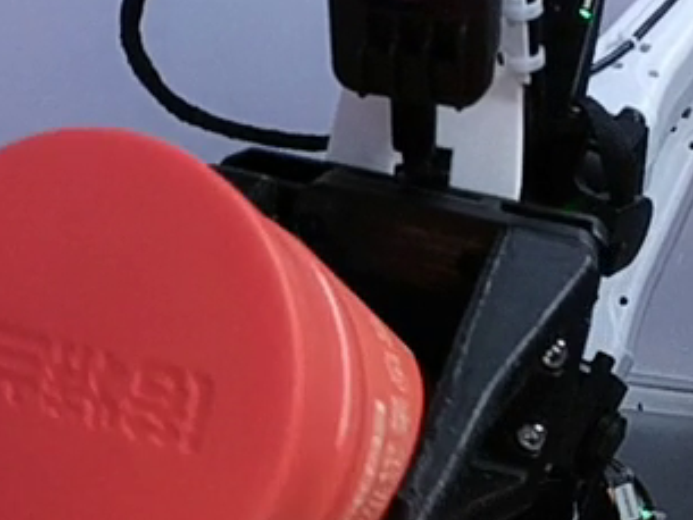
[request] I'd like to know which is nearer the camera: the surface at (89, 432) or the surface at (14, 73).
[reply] The surface at (89, 432).
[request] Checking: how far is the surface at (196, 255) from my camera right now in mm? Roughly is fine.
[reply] ~69 mm.
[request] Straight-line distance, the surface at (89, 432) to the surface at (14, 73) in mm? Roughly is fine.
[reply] ~702 mm.
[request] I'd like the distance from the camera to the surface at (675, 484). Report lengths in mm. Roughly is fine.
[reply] ~598 mm.
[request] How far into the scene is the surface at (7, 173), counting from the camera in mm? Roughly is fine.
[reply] ~75 mm.
